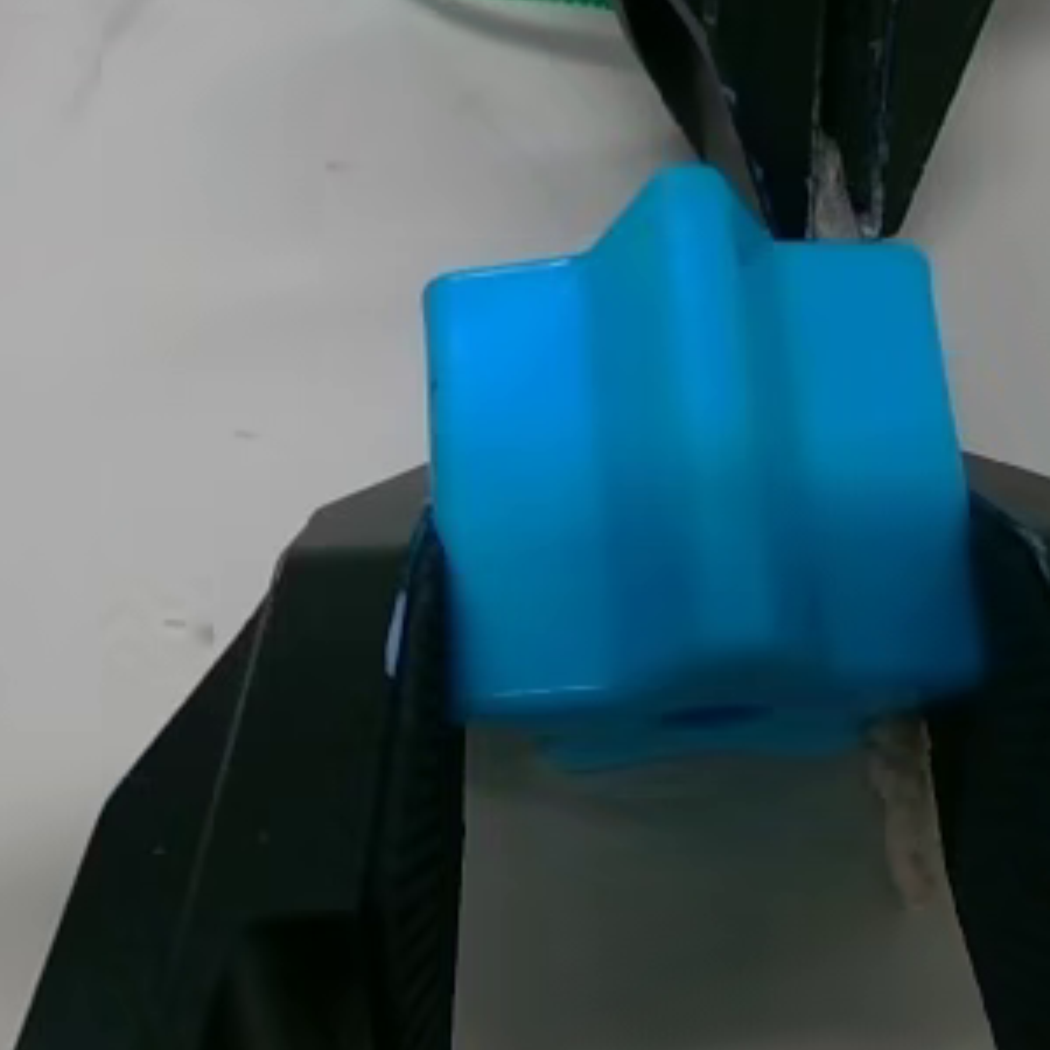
I'm about to grab the blue block. How wide is it (meters)?
0.030
What's the camera's distance to the blue block (meters)?
0.070
